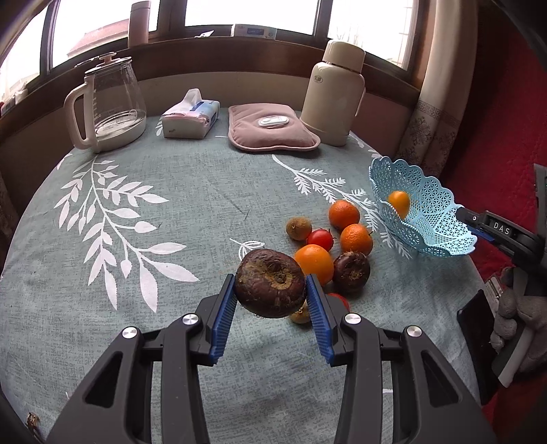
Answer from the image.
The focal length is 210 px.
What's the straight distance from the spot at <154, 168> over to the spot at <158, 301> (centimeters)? 21.9
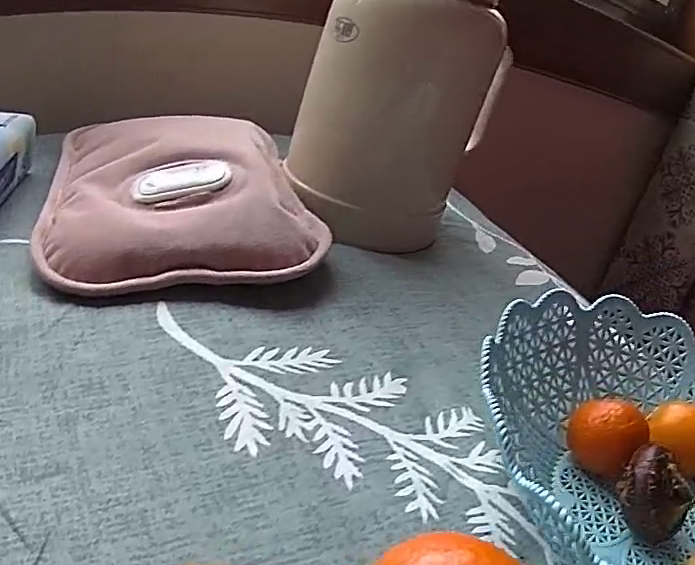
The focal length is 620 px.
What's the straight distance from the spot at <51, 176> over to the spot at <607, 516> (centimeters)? 43.7
